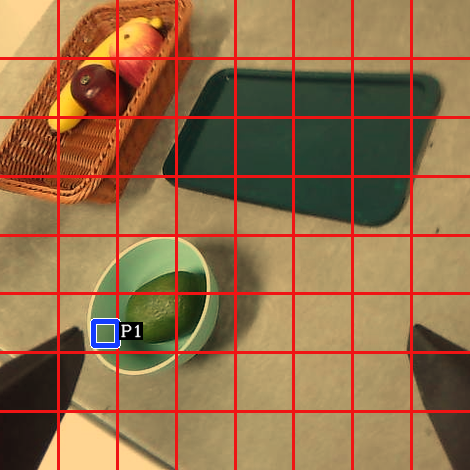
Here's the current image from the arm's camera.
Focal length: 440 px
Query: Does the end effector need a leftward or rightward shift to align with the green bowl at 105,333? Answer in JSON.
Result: {"estimate": "left"}
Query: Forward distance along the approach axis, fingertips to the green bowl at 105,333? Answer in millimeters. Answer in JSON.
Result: {"estimate_mm": 221}
